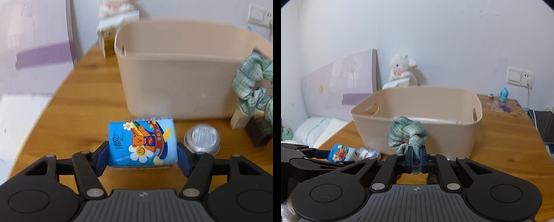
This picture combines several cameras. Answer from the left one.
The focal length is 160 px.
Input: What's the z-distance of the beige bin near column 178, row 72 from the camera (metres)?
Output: about 0.180 metres
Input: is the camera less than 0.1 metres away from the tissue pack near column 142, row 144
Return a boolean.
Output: false
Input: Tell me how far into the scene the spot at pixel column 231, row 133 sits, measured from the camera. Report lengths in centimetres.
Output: about 22.8 centimetres
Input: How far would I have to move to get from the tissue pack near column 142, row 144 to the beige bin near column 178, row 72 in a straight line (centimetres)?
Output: about 9.3 centimetres
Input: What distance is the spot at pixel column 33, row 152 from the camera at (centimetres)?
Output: about 22.7 centimetres
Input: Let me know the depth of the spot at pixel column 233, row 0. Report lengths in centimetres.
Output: about 48.4 centimetres
